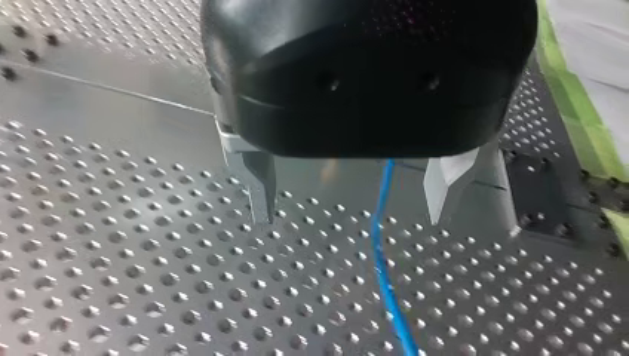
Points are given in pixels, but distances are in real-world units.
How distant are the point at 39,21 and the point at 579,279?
0.51 metres

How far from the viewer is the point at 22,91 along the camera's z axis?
348 mm

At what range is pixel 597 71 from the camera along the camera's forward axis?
0.60m

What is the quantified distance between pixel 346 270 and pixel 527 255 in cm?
14.2

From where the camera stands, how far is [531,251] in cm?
33.7

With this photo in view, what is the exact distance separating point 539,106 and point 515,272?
25.7 centimetres

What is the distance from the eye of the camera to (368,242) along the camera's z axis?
31.0 centimetres

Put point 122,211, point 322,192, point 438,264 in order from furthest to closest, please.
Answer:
point 322,192
point 438,264
point 122,211

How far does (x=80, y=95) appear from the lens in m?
0.36

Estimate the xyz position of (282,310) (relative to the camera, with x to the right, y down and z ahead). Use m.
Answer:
(-0.021, 0.069, 0.261)

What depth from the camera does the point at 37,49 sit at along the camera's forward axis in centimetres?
38.9

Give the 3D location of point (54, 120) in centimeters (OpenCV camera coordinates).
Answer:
(-19.5, -5.2, 33.2)

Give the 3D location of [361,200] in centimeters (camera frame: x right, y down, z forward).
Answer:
(3.1, 0.7, 33.9)

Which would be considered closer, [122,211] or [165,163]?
[122,211]

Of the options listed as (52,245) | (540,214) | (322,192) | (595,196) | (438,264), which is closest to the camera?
(52,245)

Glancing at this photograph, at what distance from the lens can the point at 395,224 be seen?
12.91 inches

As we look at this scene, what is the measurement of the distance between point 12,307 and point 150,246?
2.93 inches

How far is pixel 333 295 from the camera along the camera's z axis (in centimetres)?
27.4

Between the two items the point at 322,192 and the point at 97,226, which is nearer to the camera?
the point at 97,226

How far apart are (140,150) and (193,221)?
78 millimetres

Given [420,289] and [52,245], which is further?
[420,289]

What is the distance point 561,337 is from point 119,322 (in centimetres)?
26.4

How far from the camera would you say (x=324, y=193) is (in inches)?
13.21
